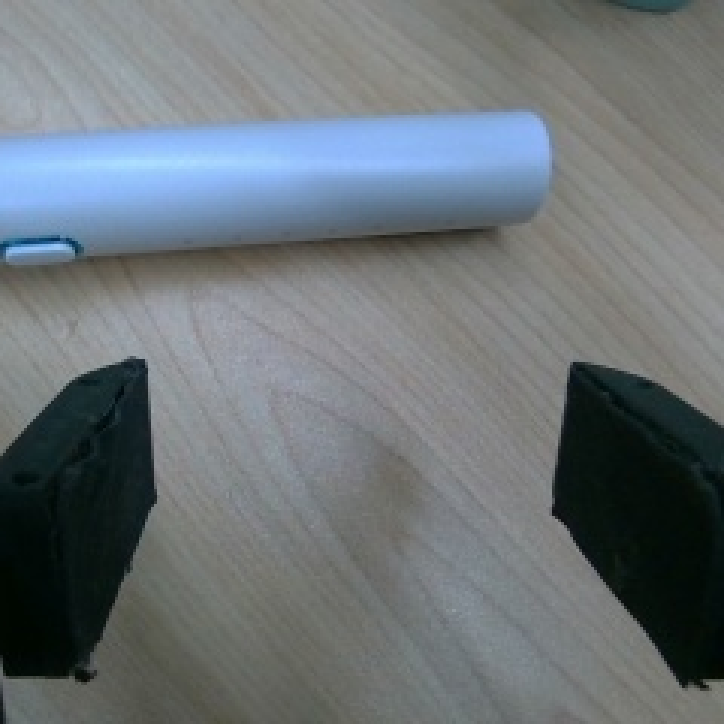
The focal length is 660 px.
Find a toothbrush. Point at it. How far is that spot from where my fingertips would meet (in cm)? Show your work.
Where the fingertips would meet: at (352, 399), depth ~ 11.2 cm
Toothbrush: at (28, 200), depth ~ 12.0 cm
Ahead = object depth - fingertip depth = 12.0 - 11.2 = 0.8 cm
Right of the fingertips ~ -5.9 cm
Down from the fingertips ~ -3.6 cm
Distance = sqrt(ahead**2 + right**2 + down**2) = sqrt(0.8**2 + (-5.9)**2 + (-3.6)**2) = 7.0 cm
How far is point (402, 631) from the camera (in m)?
0.133
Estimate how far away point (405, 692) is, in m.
0.131
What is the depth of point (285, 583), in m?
0.132
